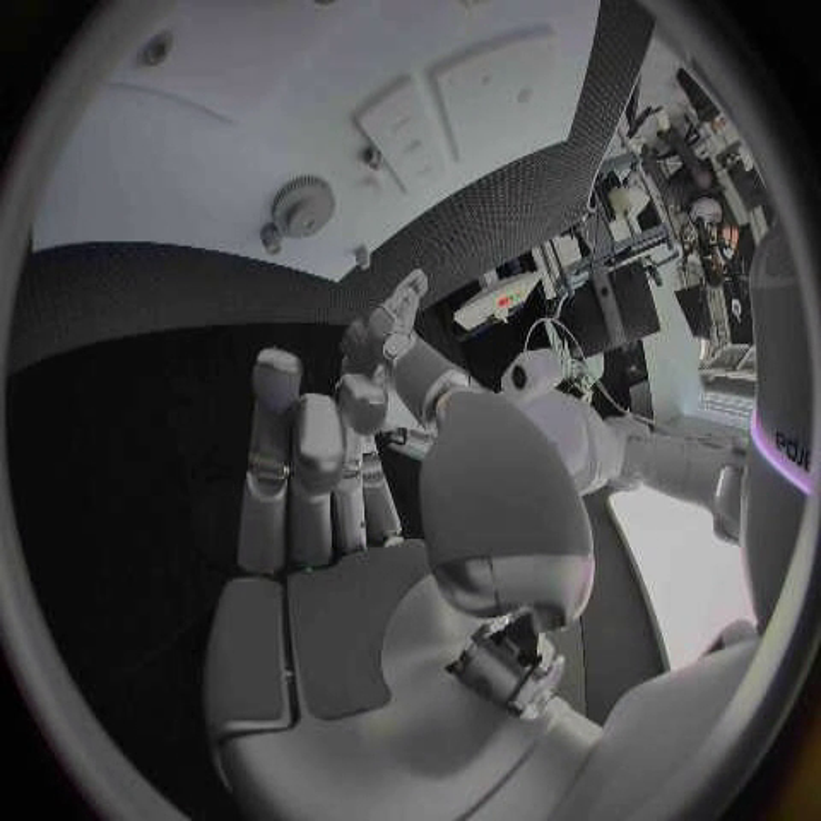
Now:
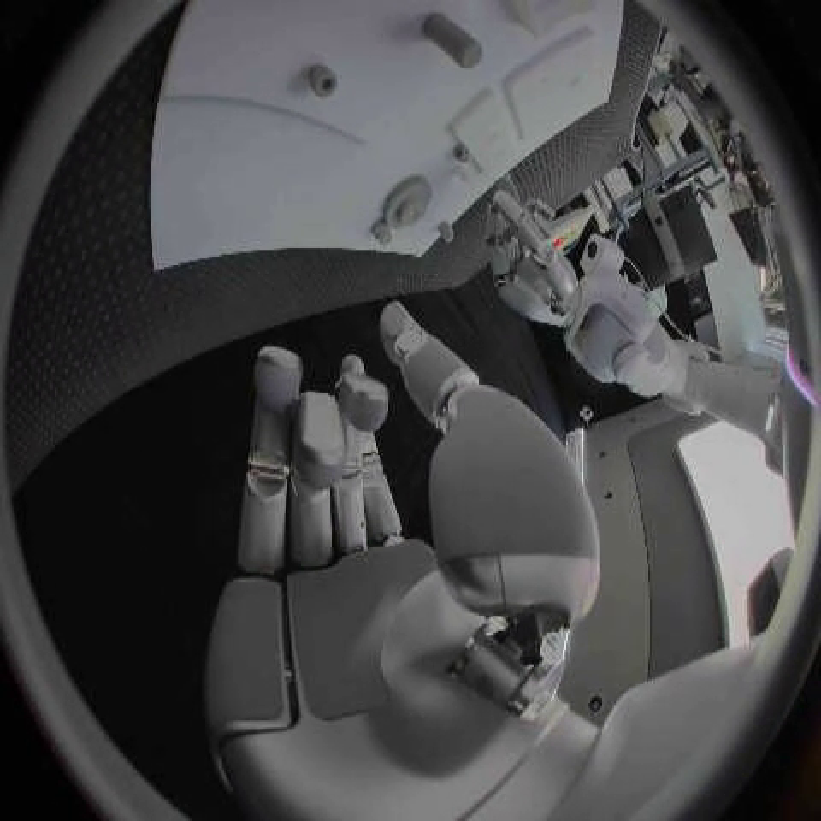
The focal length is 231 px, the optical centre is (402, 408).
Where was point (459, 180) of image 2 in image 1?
[372, 193]
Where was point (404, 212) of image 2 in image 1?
[294, 217]
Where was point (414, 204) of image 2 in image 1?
[308, 210]
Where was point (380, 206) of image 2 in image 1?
[267, 206]
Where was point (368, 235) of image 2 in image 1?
[257, 240]
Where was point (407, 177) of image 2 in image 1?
[302, 175]
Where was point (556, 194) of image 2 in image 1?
[502, 242]
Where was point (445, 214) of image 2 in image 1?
[360, 236]
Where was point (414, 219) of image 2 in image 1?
[311, 230]
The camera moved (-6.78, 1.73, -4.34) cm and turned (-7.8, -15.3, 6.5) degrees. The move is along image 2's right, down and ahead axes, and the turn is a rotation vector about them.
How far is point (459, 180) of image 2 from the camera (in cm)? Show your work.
Match in image 1: (372, 193)
Lens distortion: too large to triangulate
Depth by eye ≈ 22.3 cm
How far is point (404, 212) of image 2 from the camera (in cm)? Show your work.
Match in image 1: (294, 217)
Lens distortion: too large to triangulate
Depth by eye ≈ 20.5 cm
